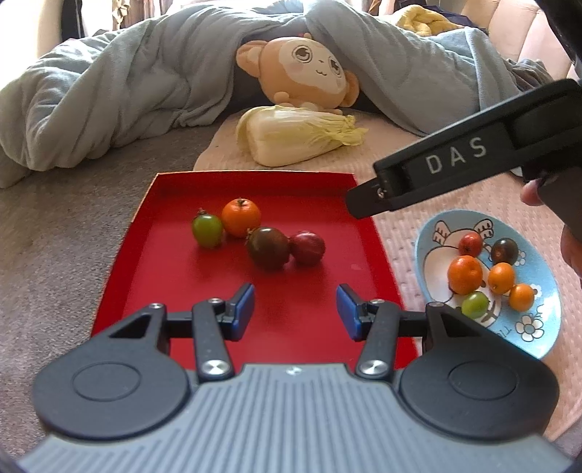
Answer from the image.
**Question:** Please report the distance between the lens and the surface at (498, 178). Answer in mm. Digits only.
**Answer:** 387

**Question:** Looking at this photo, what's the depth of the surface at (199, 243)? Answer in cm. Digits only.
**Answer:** 25.0

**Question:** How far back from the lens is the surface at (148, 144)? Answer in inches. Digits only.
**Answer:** 16.9

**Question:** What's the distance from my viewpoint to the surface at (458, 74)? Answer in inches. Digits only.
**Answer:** 17.4

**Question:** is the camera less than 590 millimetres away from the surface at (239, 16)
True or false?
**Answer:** True.

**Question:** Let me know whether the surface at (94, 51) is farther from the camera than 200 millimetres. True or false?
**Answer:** True.

